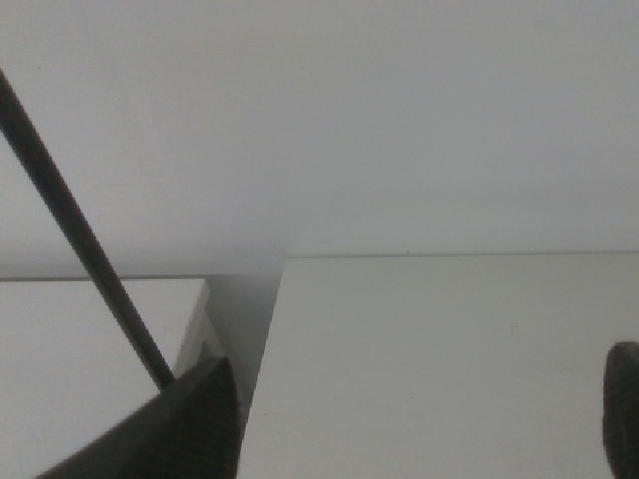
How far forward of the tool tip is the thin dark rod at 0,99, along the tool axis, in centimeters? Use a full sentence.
Along the gripper's pointing direction, the thin dark rod at 0,99 lies ahead of the fingertips by 23.5 centimeters.
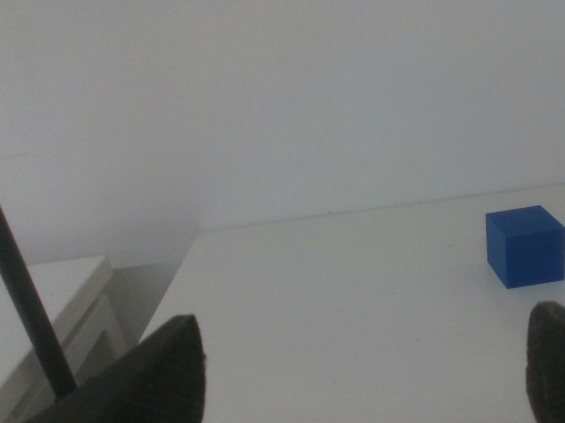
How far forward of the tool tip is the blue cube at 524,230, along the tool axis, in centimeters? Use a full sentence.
Along the gripper's pointing direction, the blue cube at 524,230 lies ahead of the fingertips by 29.2 centimeters.
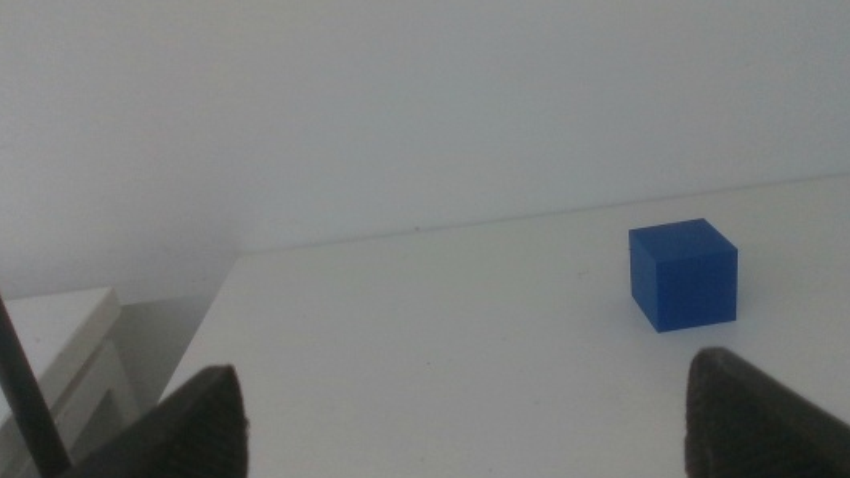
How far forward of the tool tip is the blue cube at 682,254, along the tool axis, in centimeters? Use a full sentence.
Along the gripper's pointing direction, the blue cube at 682,254 lies ahead of the fingertips by 29.0 centimeters.
